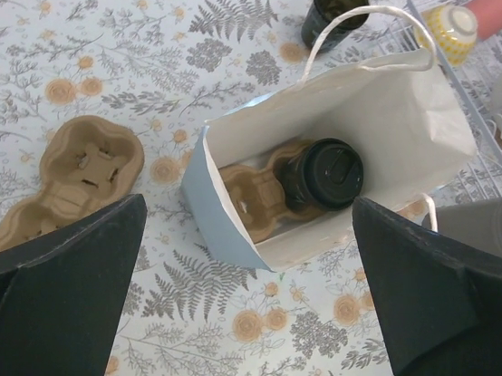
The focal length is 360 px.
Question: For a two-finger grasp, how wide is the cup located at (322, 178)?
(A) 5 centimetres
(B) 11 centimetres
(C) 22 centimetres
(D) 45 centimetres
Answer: (B) 11 centimetres

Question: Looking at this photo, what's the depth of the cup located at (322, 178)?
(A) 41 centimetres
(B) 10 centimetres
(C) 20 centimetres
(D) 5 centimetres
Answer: (A) 41 centimetres

